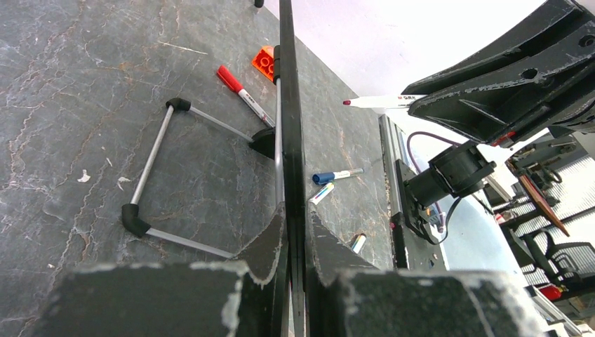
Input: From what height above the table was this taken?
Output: 8.5 inches.
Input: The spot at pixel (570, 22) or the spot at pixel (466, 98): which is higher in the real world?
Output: The spot at pixel (570, 22).
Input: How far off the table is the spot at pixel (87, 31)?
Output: 0.0 inches.
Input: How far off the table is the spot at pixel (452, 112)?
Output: 7.5 inches.
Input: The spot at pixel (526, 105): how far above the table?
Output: 9.1 inches.
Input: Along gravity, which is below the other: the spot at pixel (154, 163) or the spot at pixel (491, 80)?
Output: The spot at pixel (154, 163).
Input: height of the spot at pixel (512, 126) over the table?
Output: 8.5 inches.
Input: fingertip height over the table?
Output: 5.0 inches.
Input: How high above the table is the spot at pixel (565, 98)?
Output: 9.9 inches.
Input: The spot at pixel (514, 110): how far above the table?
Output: 8.8 inches.
